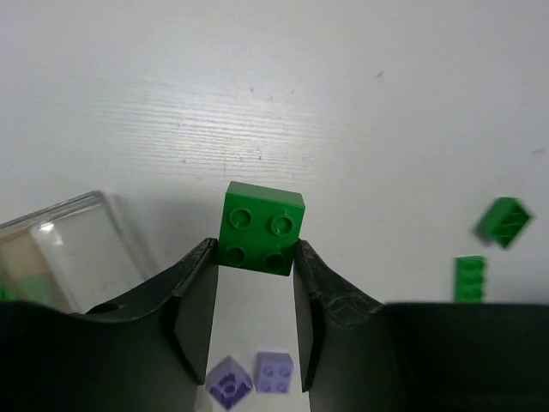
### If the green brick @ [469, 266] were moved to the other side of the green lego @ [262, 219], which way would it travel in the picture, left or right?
left

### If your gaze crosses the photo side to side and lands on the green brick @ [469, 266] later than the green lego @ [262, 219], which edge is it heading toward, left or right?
right

